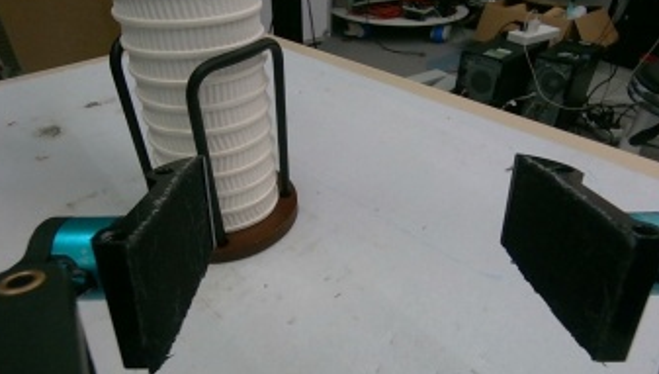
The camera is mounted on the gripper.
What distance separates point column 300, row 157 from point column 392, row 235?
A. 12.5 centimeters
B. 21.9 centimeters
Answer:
A
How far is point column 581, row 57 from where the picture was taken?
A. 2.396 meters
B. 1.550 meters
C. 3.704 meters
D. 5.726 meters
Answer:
B
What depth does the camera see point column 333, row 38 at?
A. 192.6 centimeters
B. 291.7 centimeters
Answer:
B
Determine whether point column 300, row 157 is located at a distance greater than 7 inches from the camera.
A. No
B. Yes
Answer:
B
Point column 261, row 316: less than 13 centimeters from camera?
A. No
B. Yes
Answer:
A
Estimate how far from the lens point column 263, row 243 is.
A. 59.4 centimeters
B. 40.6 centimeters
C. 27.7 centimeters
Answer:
C
